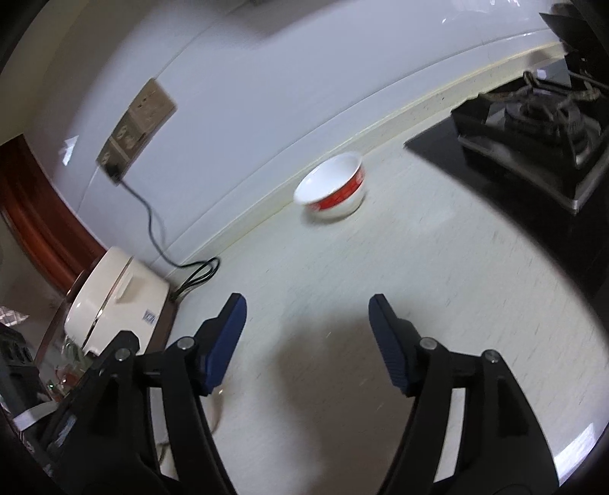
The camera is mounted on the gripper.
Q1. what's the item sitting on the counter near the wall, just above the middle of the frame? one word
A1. Bowl

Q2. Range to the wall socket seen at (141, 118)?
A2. approx. 12.8 inches

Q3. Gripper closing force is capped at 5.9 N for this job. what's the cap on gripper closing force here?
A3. The closing force is capped at 5.9 N.

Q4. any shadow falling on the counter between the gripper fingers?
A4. Yes, a soft dark shadow falls on the counter there.

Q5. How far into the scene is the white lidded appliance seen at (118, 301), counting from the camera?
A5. approx. 12.4 inches

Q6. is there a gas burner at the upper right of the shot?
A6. Yes, on a black stove top.

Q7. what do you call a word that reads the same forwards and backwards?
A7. It's called a palindrome.

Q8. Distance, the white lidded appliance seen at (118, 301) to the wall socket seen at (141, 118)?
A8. approx. 13.8 inches

